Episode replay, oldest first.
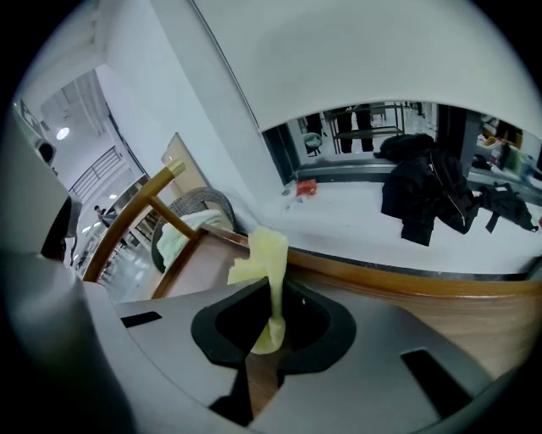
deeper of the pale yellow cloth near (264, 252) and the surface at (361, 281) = the pale yellow cloth near (264, 252)
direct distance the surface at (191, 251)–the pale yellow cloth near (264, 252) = 7 inches
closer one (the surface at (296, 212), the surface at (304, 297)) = the surface at (304, 297)
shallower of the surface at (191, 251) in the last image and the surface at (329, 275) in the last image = the surface at (329, 275) in the last image
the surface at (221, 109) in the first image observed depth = 16 inches
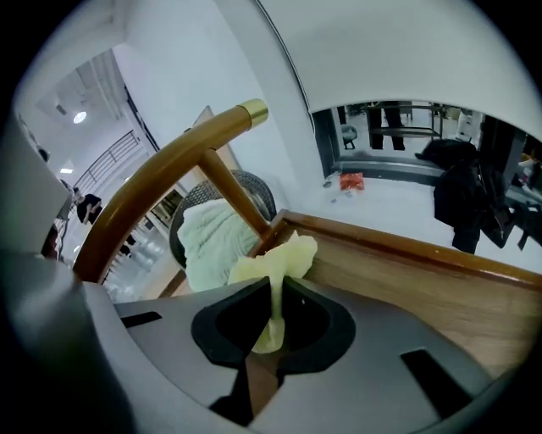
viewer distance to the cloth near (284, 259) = 4 inches
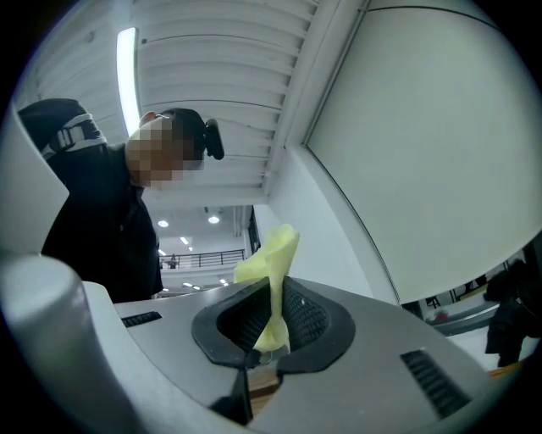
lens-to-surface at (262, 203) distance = 95 inches
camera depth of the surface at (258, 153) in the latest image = 71 inches
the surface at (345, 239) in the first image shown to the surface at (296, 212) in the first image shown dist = 10 inches
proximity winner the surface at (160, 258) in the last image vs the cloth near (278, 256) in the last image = the cloth near (278, 256) in the last image
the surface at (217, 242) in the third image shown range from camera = 266 inches
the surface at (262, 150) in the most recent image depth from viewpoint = 70 inches
